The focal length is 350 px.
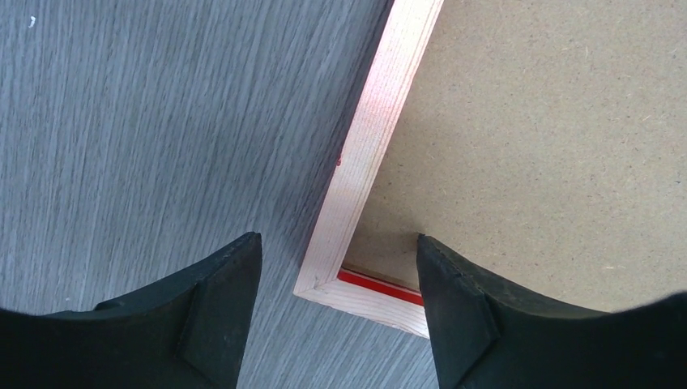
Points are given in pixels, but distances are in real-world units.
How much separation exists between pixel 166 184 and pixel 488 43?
0.473ft

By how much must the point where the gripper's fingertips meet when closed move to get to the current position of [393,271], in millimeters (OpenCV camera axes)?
(25, 16, 8)

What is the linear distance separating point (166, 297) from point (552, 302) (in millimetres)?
84

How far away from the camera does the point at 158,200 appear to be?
15.9cm

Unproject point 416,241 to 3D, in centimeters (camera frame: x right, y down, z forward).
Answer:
(3.2, 1.9, 15.2)

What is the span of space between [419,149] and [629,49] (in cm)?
8.0

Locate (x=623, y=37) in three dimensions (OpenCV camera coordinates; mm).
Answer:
(99, -56, 122)

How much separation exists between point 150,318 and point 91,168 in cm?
12.6

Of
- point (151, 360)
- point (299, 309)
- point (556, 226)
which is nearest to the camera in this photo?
point (151, 360)

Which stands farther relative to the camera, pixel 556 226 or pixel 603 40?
pixel 556 226

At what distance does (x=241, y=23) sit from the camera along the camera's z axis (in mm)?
133

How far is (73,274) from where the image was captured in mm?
175

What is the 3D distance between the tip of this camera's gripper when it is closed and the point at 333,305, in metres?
0.029

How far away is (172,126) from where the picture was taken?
5.80 inches

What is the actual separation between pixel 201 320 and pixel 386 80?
0.310 ft

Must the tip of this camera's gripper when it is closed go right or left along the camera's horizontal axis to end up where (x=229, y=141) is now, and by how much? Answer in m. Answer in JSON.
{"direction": "left", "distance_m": 0.046}

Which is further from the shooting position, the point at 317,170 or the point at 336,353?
the point at 336,353

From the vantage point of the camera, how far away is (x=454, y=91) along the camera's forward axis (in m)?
0.132

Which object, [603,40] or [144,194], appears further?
[144,194]

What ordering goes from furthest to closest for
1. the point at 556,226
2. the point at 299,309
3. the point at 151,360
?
the point at 299,309
the point at 556,226
the point at 151,360

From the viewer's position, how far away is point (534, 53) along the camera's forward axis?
125 millimetres

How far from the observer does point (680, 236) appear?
14.6cm

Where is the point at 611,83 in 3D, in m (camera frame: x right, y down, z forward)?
(0.098, -0.041, 0.127)

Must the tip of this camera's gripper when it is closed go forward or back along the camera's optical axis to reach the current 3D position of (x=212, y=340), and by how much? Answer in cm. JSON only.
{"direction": "back", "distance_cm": 5.7}

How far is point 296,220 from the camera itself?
16.0 centimetres

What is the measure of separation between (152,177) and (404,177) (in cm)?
11.1

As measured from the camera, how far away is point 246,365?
0.190 meters
